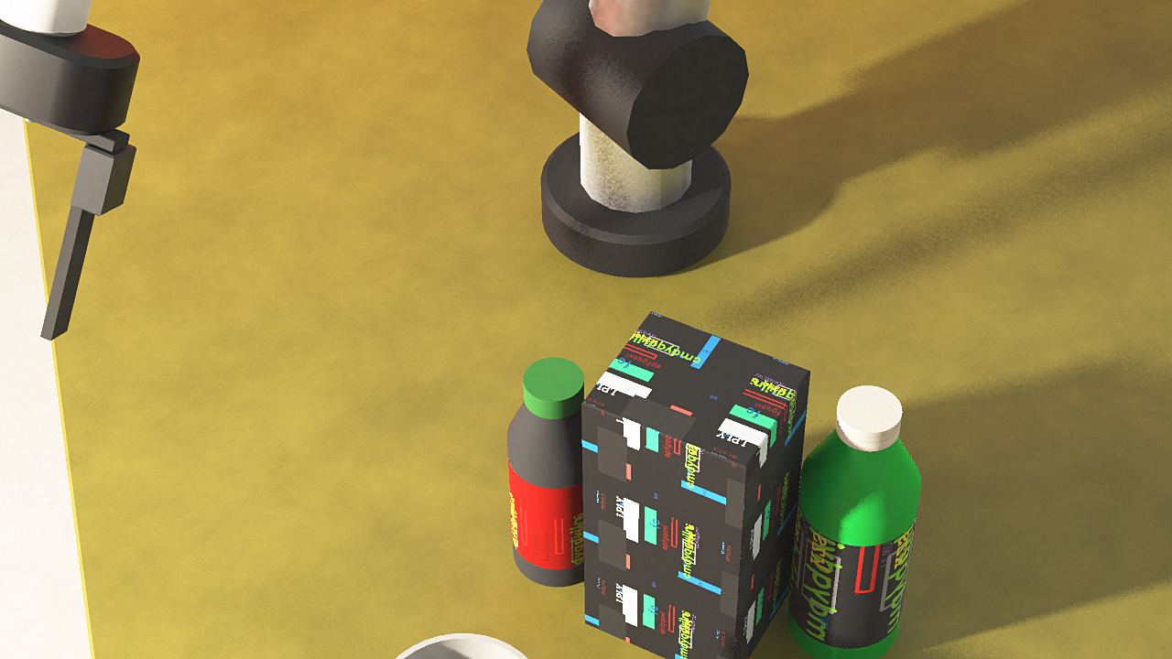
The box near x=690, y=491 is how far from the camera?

974 mm, roughly.

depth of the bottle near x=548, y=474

It's about 1045 mm away.

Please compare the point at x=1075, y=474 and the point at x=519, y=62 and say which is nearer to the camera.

That would be the point at x=1075, y=474.

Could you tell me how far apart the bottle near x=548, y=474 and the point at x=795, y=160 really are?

Around 388 mm.

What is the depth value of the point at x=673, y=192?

It's about 1266 mm away.

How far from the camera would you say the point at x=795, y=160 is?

Maybe 1352 mm.

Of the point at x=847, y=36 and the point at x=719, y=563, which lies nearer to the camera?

The point at x=719, y=563, it seems.

